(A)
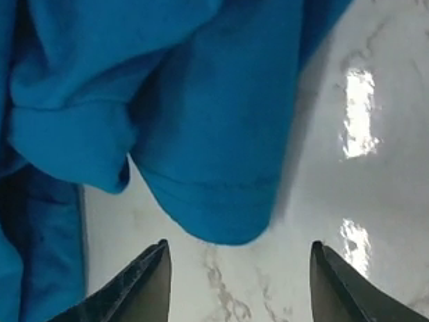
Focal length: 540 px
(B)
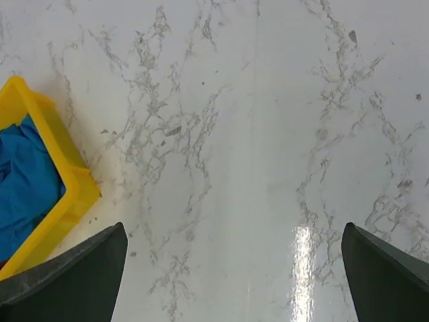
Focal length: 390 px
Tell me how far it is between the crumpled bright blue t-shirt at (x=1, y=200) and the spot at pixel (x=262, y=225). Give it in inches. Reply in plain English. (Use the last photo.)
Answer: Approximately 15.3 inches.
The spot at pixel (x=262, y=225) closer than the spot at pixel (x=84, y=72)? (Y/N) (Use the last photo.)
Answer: Y.
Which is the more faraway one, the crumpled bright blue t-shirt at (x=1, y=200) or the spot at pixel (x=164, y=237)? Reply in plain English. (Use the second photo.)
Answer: Farther: the crumpled bright blue t-shirt at (x=1, y=200)
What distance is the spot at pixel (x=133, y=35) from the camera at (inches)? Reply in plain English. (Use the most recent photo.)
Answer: That's 22.6 inches.
